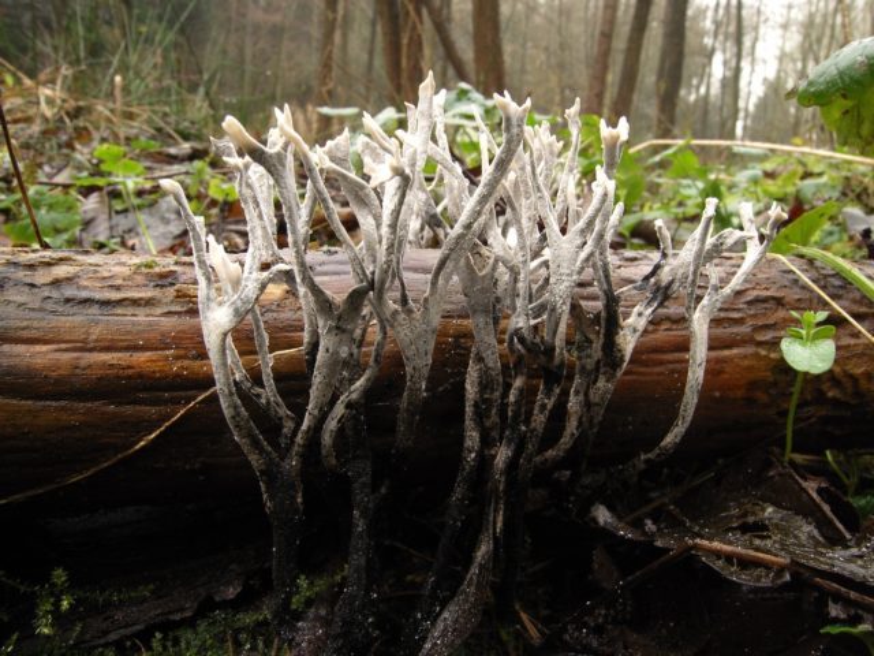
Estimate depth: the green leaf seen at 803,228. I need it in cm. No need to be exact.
14 centimeters
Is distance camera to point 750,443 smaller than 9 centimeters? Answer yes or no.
No
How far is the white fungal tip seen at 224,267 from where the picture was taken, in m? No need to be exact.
0.10 meters
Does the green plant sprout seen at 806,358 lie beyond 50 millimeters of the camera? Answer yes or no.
Yes
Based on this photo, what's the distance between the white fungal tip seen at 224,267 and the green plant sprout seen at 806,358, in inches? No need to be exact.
3 inches
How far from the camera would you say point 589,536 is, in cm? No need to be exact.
12 centimeters
